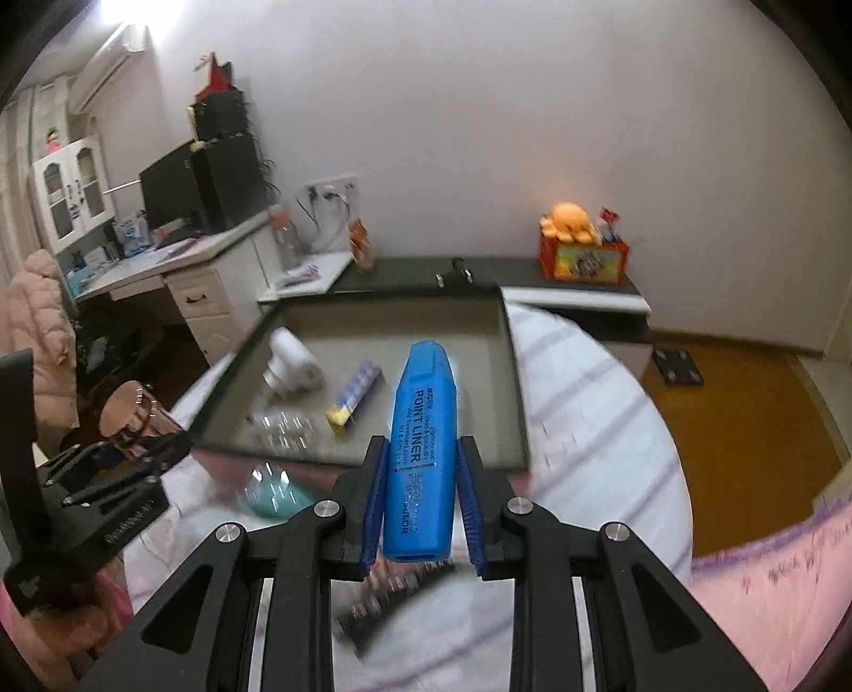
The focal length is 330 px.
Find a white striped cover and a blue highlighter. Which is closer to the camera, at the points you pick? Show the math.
White striped cover: at (597, 426), depth ≈ 26.1 cm
Blue highlighter: at (421, 453), depth ≈ 10.4 cm
Comparison: 10.4 < 26.1
Closer to the camera: blue highlighter
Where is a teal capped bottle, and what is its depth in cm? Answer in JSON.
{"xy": [272, 493], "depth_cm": 20.0}
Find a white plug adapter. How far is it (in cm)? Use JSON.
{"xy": [291, 362], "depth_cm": 30.4}
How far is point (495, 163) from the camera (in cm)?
105.5
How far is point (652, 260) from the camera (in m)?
1.150
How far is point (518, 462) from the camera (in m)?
0.198
